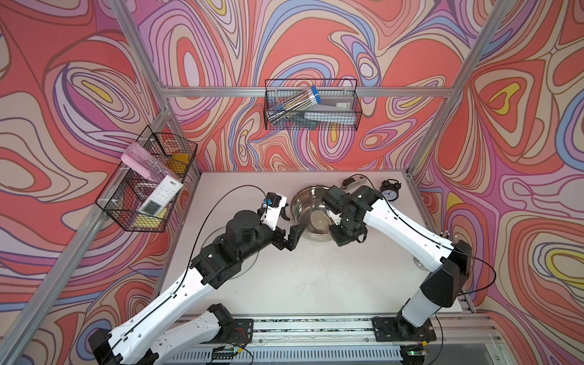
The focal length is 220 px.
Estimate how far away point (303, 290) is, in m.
0.839
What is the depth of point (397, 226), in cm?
49.3
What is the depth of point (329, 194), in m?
0.627
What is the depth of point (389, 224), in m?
0.500
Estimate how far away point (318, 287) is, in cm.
84.7
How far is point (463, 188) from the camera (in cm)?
88.1
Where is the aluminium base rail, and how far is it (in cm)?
(457, 338), 122.7 cm
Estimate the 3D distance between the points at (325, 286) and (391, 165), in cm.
78.3
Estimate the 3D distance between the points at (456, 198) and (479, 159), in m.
0.179
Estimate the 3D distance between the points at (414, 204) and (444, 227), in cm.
15.9
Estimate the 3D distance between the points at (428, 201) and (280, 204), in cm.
90.2
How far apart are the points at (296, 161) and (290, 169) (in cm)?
6.3
